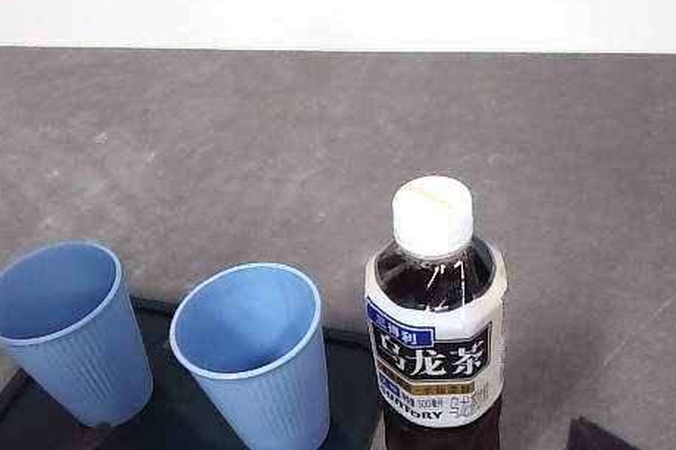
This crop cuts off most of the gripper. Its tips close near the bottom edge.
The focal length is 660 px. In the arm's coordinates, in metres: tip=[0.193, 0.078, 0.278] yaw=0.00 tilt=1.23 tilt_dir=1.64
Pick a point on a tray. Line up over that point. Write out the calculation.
Tray: pixel (24, 440)
Going straight down, the gripper lands: below the picture
Gap right in the picture ≈ -0.262 m
Gap up in the picture ≈ 0.194 m
Picture right, in the arm's axes = (cos(yaw), sin(yaw)) = (cos(0.00), sin(0.00)) = (1.000, 0.000)
Picture up, in the arm's axes = (-sin(yaw), cos(yaw)) = (0.000, 1.000)
Move = gap right × picture right + gap up × picture up = -0.262 × (1.000, 0.000) + 0.194 × (0.000, 1.000) = (-0.262, 0.194) m
Target = tip + move = (0.193, 0.078) + (-0.262, 0.194) = (-0.069, 0.272) m
Distance to move = √((-0.262)² + 0.194²) = 0.326 m
Lined up before the move (within 0.02 m)? 0.326 ≥ 0.02, so no
